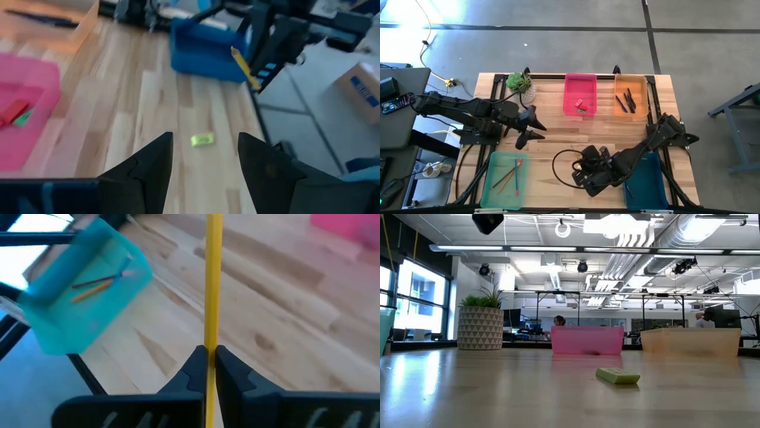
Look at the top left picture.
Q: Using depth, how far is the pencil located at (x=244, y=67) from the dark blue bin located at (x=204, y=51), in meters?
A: Close to 0.407 m.
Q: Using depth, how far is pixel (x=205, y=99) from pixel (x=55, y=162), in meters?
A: Close to 0.348 m.
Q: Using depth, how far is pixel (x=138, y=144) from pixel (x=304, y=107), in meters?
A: Close to 2.231 m.
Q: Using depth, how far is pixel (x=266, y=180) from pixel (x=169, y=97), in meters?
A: Close to 0.414 m.
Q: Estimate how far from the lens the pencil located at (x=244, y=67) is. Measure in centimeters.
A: Estimated at 25.8 cm.
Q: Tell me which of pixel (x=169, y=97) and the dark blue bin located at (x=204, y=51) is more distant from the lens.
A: the dark blue bin located at (x=204, y=51)
